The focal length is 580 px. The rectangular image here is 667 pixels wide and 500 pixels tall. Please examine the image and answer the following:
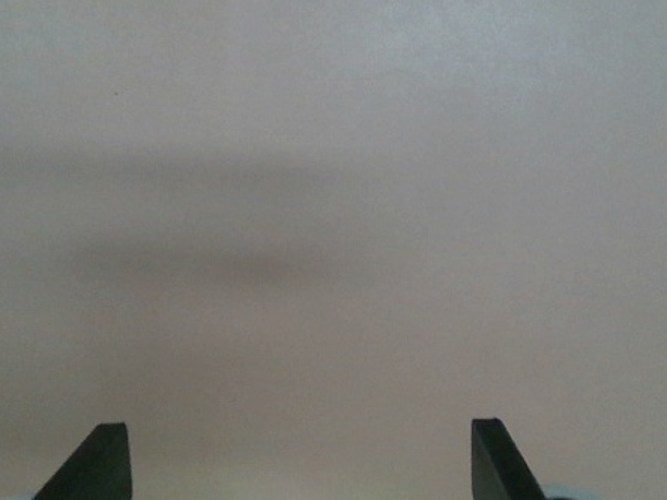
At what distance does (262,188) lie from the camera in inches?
23.48

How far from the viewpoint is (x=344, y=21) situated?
1.798 ft

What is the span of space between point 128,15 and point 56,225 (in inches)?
9.10

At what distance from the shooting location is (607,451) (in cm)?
66.5

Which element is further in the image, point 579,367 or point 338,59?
point 579,367

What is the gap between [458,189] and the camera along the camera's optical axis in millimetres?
589

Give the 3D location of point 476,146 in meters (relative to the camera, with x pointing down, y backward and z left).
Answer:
(-0.104, -0.577, -0.144)

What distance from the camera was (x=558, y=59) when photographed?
1.805ft

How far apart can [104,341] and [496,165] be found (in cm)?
46.2

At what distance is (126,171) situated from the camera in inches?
23.50

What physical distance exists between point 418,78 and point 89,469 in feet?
1.642

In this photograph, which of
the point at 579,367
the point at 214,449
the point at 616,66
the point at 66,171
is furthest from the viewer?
the point at 214,449

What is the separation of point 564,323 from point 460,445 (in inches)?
7.15

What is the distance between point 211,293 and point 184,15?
11.21 inches

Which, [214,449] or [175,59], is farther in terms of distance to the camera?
[214,449]

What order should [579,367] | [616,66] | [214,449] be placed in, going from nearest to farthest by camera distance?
[616,66]
[579,367]
[214,449]

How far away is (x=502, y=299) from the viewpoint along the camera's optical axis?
2.035 feet

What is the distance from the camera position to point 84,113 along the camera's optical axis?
1.909 ft

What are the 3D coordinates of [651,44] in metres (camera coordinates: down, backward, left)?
(-0.199, -0.543, -0.307)

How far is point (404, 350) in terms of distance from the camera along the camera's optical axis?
64.0 centimetres

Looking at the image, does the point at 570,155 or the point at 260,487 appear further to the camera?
the point at 260,487

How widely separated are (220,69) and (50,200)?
227mm

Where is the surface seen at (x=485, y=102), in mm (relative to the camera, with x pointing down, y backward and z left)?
(-146, -564, -151)
